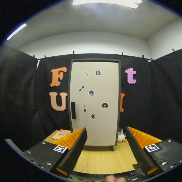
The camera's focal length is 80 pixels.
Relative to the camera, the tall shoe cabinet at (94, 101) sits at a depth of 0.57 meters.
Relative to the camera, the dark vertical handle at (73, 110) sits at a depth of 0.56 meters.
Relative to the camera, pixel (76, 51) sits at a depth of 1.49 meters.
